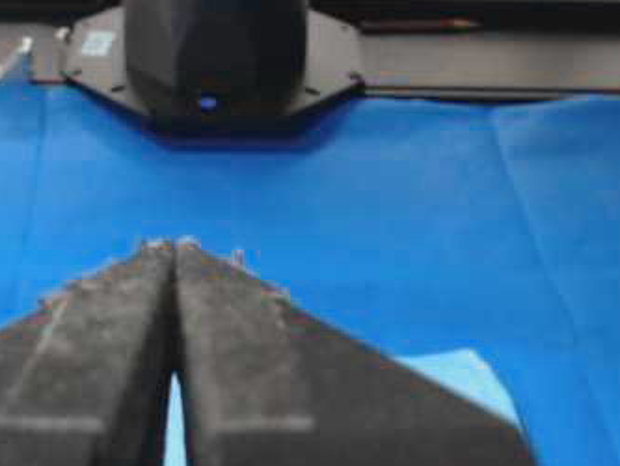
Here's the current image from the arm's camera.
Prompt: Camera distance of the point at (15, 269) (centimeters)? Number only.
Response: 57.4

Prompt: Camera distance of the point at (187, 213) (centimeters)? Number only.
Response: 62.2

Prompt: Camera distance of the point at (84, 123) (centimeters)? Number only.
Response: 69.0

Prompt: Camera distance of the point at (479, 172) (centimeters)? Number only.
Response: 67.2

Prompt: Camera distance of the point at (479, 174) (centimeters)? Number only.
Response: 67.1

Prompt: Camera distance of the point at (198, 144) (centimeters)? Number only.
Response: 67.7

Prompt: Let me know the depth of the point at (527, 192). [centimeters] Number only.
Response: 65.9

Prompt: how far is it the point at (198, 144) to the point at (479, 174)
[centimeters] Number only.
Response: 15.5

